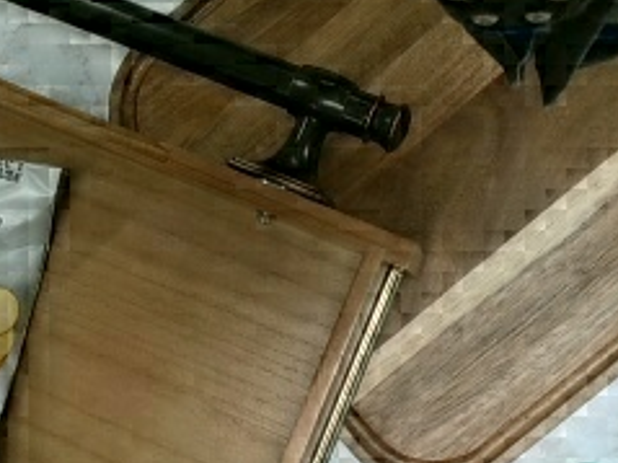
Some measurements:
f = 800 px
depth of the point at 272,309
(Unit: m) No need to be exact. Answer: 0.43
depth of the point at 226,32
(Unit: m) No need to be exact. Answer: 0.46
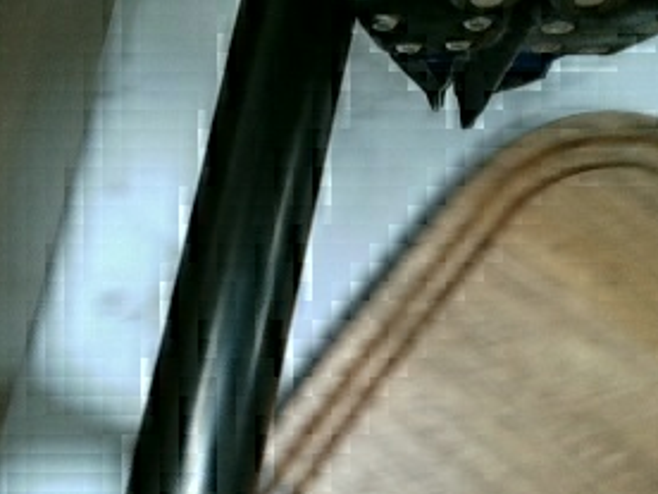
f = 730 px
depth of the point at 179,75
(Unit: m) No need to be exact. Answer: 0.21
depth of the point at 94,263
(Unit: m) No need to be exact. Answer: 0.21
